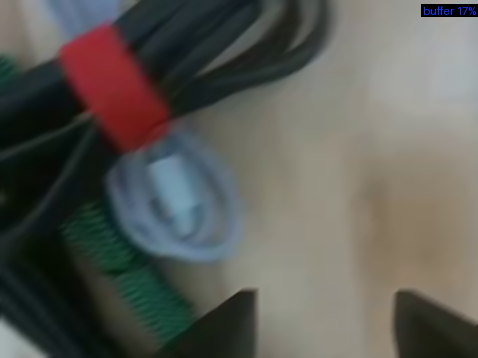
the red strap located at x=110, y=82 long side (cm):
3
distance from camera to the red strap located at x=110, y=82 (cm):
10
